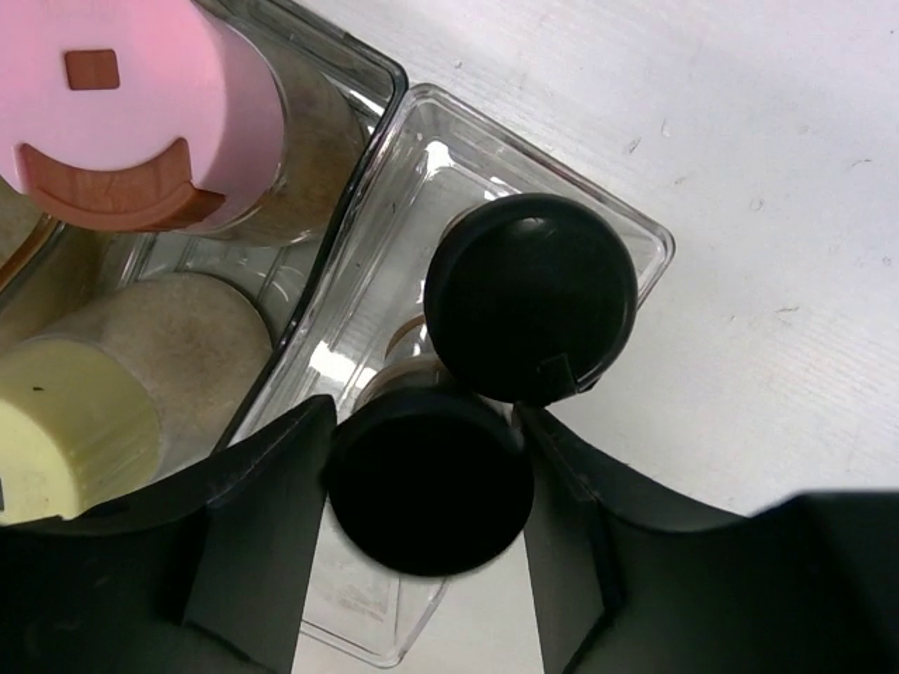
### Estimate how far from the lens the labelled jar at (127, 392) is. I need it in cm.
13.4 cm

### How wide is the cap at (531, 280), so I know how far to open the claw? I need it in cm.
3.9 cm

### how far apart the cap at (531, 280) and the labelled jar at (127, 392)
I need it in cm.
10.3 cm

